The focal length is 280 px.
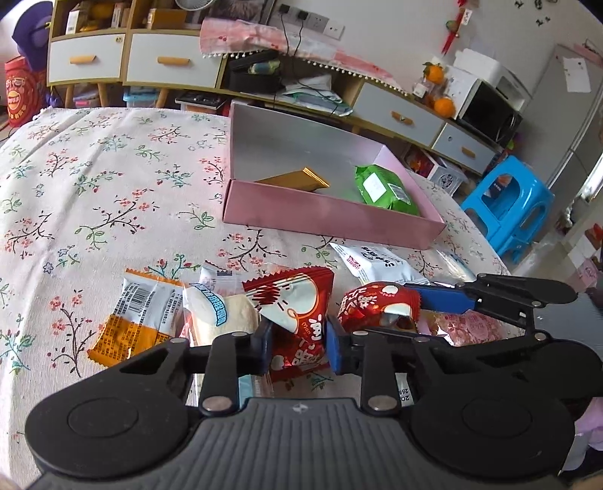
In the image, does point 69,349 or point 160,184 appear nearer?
point 69,349

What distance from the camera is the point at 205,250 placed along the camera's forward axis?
21.0cm

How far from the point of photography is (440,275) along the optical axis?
29.7 cm

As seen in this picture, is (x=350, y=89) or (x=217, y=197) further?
(x=350, y=89)

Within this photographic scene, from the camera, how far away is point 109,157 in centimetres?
24.4

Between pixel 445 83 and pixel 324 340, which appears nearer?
pixel 324 340

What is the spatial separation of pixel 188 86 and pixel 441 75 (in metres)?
1.124

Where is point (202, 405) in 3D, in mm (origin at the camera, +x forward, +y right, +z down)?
(56, -22, 35)

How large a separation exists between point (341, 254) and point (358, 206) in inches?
1.90

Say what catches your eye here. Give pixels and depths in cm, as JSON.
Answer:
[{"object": "cake packet", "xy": [219, 315], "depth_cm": 13.6}, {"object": "gold bar", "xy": [298, 179], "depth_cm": 30.1}, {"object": "pink box", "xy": [332, 217], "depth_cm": 25.5}, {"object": "green packet", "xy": [384, 187], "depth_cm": 30.6}, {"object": "white packet", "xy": [371, 262], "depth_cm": 22.1}, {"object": "orange packet", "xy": [140, 320], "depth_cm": 14.3}]

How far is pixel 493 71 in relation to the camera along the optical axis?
0.839 m

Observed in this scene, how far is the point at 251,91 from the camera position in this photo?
90.2 centimetres

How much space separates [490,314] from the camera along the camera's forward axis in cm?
16.0

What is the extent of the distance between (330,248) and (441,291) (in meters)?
0.115

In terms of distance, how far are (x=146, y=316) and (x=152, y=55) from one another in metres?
1.028

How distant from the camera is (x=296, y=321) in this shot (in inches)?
5.54

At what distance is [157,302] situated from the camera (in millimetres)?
156

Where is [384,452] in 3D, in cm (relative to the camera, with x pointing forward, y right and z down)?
(4.3, 1.7, 3.8)
